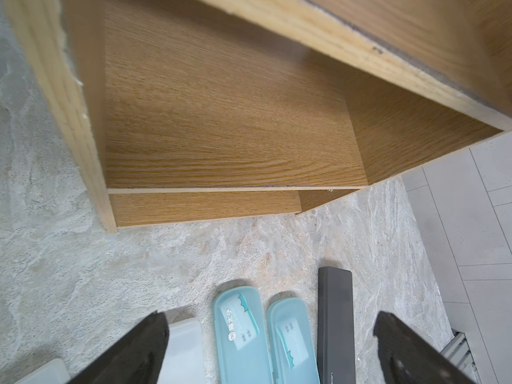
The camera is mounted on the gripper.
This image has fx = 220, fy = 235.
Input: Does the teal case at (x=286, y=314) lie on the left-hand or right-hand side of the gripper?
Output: right
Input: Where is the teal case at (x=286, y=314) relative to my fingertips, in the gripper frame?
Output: Right: 2.3 cm / down: 24.5 cm / forward: 18.1 cm
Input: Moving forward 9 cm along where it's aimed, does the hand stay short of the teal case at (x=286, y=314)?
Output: Yes
